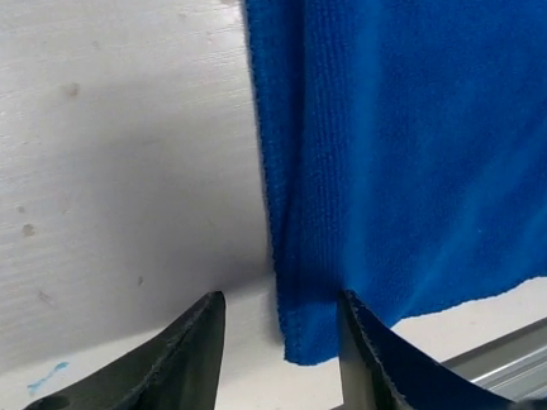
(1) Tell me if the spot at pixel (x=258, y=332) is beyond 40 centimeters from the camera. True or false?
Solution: false
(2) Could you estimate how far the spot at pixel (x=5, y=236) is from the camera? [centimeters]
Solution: approximately 12.0 centimeters
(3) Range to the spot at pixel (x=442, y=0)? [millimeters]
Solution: approximately 118 millimeters
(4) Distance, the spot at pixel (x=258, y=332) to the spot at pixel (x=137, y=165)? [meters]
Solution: approximately 0.078 meters
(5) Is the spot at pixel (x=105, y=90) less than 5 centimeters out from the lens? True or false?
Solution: false
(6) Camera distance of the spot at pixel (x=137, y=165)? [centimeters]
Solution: approximately 12.1 centimeters
